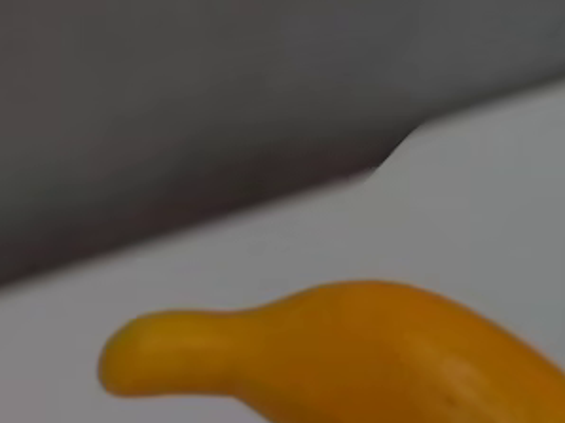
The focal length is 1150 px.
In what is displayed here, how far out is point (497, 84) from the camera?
0.624 meters

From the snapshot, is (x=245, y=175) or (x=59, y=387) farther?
(x=245, y=175)

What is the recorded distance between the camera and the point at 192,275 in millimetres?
527

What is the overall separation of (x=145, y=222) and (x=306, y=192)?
0.087 metres

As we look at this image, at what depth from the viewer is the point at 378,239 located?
0.560 m

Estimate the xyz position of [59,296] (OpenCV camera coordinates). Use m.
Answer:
(-0.096, 0.037, 0.506)

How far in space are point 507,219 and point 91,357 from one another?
8.81 inches

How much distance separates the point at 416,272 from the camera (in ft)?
1.776

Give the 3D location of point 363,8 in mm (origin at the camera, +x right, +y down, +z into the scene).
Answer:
(38, -96, 548)

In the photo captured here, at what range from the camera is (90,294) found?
509 mm

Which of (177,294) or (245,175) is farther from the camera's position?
(245,175)

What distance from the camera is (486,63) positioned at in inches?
24.06

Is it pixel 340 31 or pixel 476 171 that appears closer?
pixel 340 31

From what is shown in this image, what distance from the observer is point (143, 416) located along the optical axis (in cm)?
45.9

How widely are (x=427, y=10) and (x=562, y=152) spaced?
0.412 ft

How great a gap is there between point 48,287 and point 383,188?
7.17 inches

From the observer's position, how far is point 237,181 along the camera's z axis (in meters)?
0.577

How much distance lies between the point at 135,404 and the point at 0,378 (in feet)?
0.181

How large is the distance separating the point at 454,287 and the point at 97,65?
7.46 inches

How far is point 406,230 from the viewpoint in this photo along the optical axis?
22.38 inches

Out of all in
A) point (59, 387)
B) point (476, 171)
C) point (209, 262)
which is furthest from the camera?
point (476, 171)

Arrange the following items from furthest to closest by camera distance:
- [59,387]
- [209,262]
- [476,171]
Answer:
[476,171] > [209,262] > [59,387]

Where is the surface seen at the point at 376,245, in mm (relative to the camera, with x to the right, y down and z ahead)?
(45, 17, 557)
